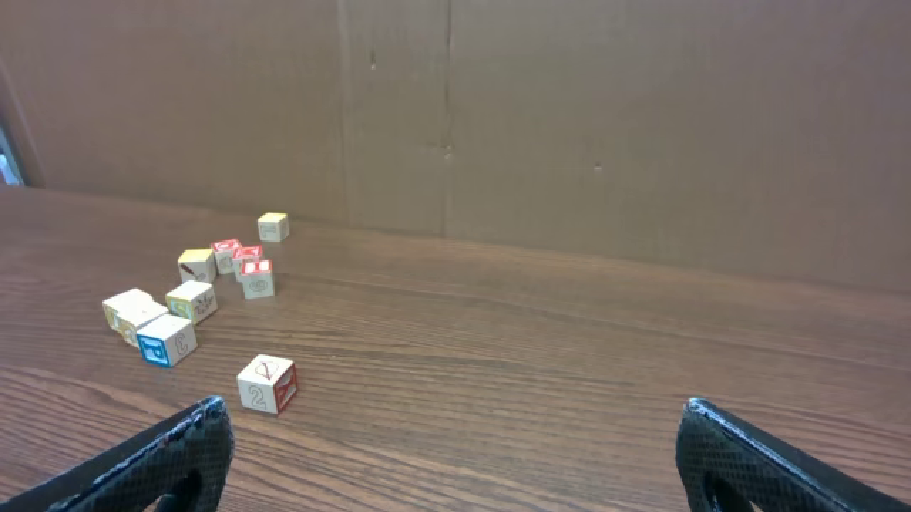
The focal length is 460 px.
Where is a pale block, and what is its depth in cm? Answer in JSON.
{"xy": [266, 379], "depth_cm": 33.5}
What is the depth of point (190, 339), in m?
0.400
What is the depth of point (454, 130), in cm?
58.8
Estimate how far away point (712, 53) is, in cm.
48.1
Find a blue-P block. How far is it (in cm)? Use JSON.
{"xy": [153, 349], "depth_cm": 38.3}
